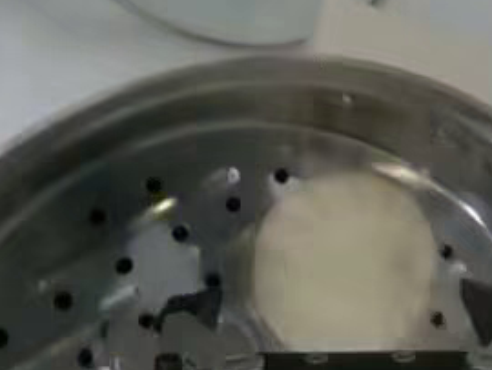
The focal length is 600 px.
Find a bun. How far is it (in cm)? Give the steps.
Pixel: (345, 259)
Edges: (252, 261), (440, 261)
Span in pixels = 440 − 252 = 188 px
Real span ≈ 8.2 cm
Depth = focal length × real span / span in pixels = 600 × 8.2 / 188 = 26.2 cm
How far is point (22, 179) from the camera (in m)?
0.194
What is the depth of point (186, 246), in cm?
24.6
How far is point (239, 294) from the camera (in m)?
0.250
